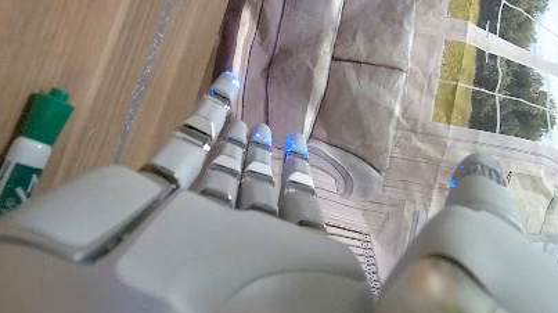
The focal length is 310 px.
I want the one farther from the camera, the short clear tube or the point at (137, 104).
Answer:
The camera can't see the short clear tube from here.
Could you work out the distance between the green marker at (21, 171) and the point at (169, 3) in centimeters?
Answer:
Best guess: 20.6 centimeters.
